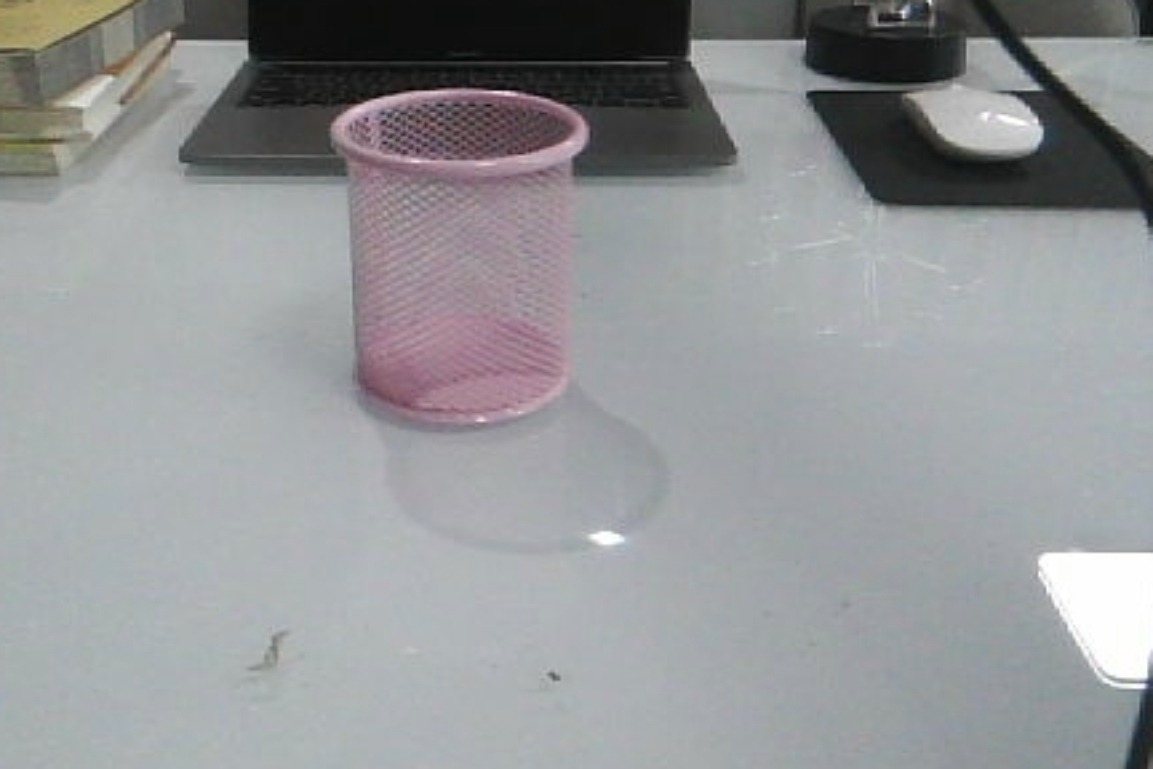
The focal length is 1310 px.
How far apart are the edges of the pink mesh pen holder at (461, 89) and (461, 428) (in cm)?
13.1
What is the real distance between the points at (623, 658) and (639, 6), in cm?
60.7
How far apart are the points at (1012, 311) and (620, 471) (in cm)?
21.8
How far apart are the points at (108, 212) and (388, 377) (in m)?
0.267
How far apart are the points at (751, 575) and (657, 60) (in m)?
0.553
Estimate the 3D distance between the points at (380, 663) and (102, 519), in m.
0.115
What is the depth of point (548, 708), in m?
0.340
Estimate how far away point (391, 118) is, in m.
0.493
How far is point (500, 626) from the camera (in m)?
0.370
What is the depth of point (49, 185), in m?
0.703
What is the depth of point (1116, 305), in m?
0.557
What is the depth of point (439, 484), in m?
0.436
